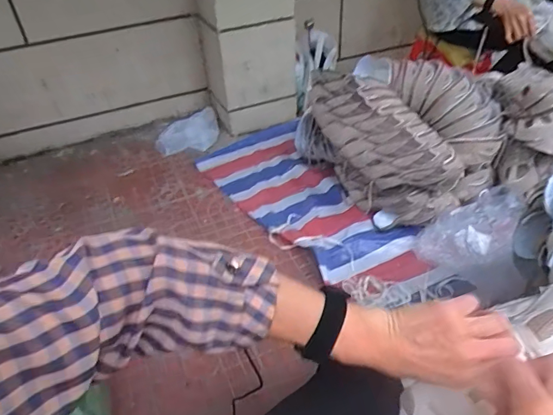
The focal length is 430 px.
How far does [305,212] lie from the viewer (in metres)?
1.39

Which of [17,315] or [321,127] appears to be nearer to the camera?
[17,315]

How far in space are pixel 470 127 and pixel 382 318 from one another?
100.7 centimetres

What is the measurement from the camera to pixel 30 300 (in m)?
0.26

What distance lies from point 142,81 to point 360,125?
920 mm

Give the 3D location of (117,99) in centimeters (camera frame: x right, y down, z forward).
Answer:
(-61.8, -41.7, 167.5)

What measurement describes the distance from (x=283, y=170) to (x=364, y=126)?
455 millimetres

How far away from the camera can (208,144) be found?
172.9 centimetres

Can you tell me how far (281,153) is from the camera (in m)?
1.65

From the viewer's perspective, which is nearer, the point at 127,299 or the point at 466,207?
the point at 127,299

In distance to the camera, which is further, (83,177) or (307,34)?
(307,34)

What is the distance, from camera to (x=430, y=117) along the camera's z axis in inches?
49.57

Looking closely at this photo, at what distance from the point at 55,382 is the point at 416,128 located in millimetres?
1083

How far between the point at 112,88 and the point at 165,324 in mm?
1515

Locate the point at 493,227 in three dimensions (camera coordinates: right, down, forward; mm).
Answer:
(585, 55, 1162)

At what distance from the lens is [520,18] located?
1.26 metres

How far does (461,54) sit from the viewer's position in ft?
5.48

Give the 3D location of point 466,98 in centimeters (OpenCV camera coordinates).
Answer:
(53.2, -30.4, 120.7)

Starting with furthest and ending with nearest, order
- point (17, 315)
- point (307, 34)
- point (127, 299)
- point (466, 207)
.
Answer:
point (307, 34) > point (466, 207) > point (127, 299) > point (17, 315)

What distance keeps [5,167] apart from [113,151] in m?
0.36

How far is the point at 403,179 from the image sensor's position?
116.3 centimetres

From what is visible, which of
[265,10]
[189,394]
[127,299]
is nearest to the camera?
[127,299]

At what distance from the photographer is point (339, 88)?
4.169 feet
